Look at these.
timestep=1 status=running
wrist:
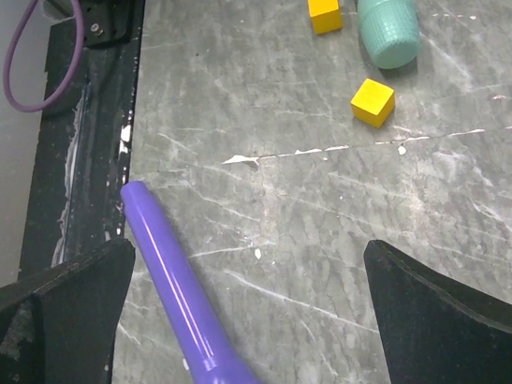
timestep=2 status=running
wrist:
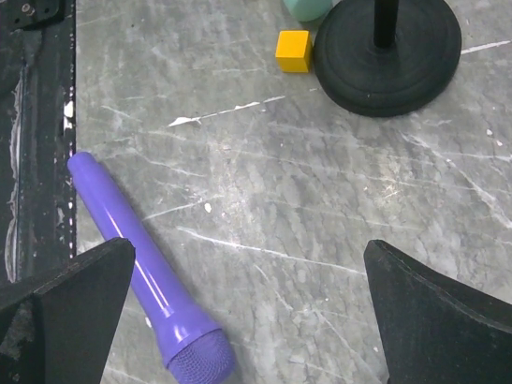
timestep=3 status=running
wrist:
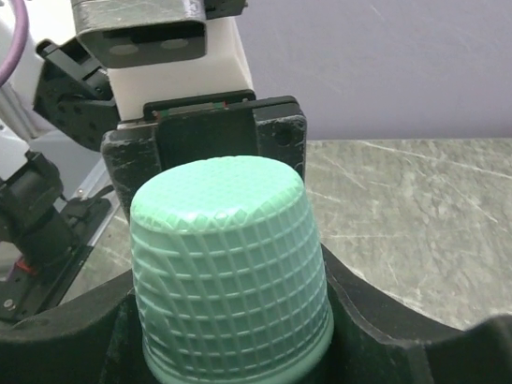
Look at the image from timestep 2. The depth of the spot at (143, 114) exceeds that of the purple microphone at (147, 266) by 0.074m.
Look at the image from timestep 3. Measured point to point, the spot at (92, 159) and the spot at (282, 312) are 0.690m apart.
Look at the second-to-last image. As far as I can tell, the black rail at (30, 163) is 0.412m from the camera.
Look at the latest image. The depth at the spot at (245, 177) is 0.084m.
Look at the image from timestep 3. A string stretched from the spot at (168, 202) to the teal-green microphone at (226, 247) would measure 0.015m.
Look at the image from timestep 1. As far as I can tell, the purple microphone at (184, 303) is 0.311m from the camera.
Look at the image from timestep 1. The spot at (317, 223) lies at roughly 0.328m from the camera.
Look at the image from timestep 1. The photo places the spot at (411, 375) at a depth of 0.104m.
